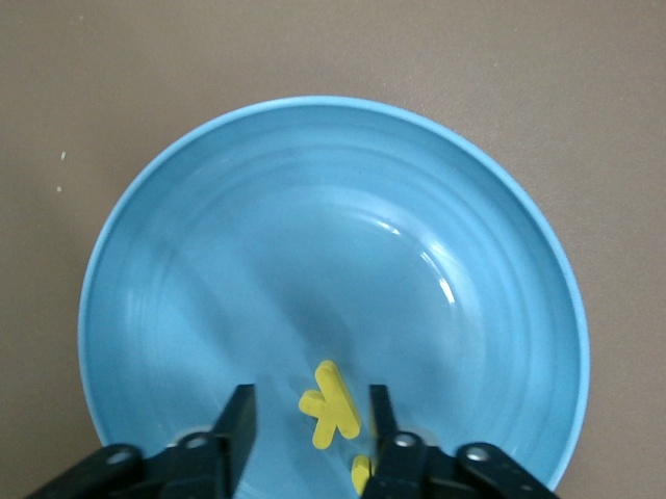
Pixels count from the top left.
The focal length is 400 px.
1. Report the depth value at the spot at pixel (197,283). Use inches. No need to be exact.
7 in
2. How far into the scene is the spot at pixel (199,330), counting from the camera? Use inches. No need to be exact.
7 in
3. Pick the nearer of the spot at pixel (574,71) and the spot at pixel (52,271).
the spot at pixel (574,71)
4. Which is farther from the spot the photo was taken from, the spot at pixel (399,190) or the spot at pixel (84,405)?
the spot at pixel (84,405)
